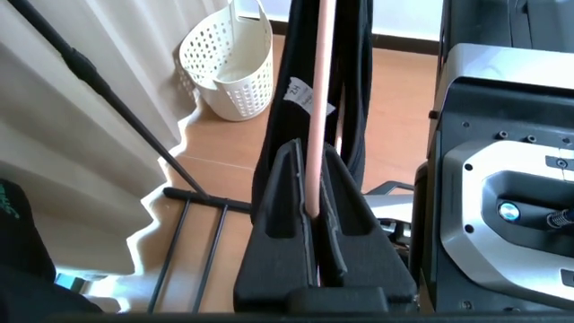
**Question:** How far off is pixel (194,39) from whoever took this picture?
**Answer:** 121.4 cm.

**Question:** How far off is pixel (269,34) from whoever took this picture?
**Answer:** 117.6 cm.

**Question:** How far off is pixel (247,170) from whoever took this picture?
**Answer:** 123.8 cm.

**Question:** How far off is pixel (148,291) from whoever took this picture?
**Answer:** 107.0 cm.

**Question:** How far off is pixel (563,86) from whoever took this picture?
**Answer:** 30.1 cm.

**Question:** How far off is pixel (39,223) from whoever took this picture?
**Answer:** 70.7 cm.

